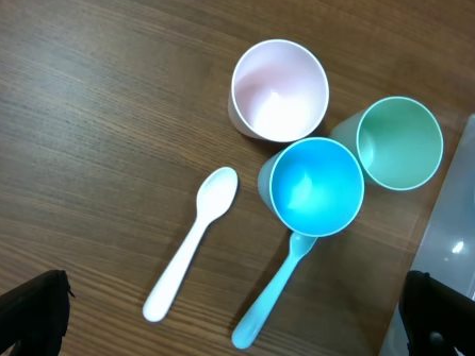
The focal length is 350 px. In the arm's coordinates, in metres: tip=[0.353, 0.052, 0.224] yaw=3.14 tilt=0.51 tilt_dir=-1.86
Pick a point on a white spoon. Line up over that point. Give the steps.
White spoon: at (220, 184)
Where the gripper would land: (196, 209)
Error right in the picture: about 0.023 m
Error up in the picture: about 0.024 m
Picture right, in the arm's axes = (cos(yaw), sin(yaw)) = (cos(3.14), sin(3.14)) = (-1.000, 0.002)
Picture up, in the arm's axes = (-sin(yaw), cos(yaw)) = (-0.002, -1.000)
Move = error right * picture right + error up * picture up = 0.023 * (-1.000, 0.002) + 0.024 * (-0.002, -1.000) = (-0.023, -0.024) m
Goal = tip + move = (0.353, 0.052) + (-0.023, -0.024) = (0.330, 0.028) m
Distance to move = sqrt((-0.023)^2 + (-0.024)^2) = 0.033 m
Already lined up (within 0.02 m)? 0.033 >= 0.02, so no
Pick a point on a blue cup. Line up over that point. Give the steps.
Blue cup: at (311, 179)
Where the gripper would land: (196, 209)
Error right in the picture: about 0.109 m
Error up in the picture: about 0.030 m
Picture right, in the arm's axes = (cos(yaw), sin(yaw)) = (cos(3.14), sin(3.14)) = (-1.000, 0.002)
Picture up, in the arm's axes = (-sin(yaw), cos(yaw)) = (-0.002, -1.000)
Move = error right * picture right + error up * picture up = 0.109 * (-1.000, 0.002) + 0.030 * (-0.002, -1.000) = (-0.109, -0.030) m
Goal = tip + move = (0.353, 0.052) + (-0.109, -0.030) = (0.244, 0.022) m
Distance to move = sqrt((-0.109)^2 + (-0.030)^2) = 0.113 m
Already lined up (within 0.02 m)? 0.113 >= 0.02, so no
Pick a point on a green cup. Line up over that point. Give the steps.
Green cup: at (391, 134)
Where the gripper would land: (196, 209)
Error right in the picture: about 0.185 m
Error up in the picture: about 0.073 m
Picture right, in the arm's axes = (cos(yaw), sin(yaw)) = (cos(3.14), sin(3.14)) = (-1.000, 0.002)
Picture up, in the arm's axes = (-sin(yaw), cos(yaw)) = (-0.002, -1.000)
Move = error right * picture right + error up * picture up = 0.185 * (-1.000, 0.002) + 0.073 * (-0.002, -1.000) = (-0.185, -0.073) m
Goal = tip + move = (0.353, 0.052) + (-0.185, -0.073) = (0.168, -0.021) m
Distance to move = sqrt((-0.185)^2 + (-0.073)^2) = 0.199 m
Already lined up (within 0.02 m)? 0.199 >= 0.02, so no
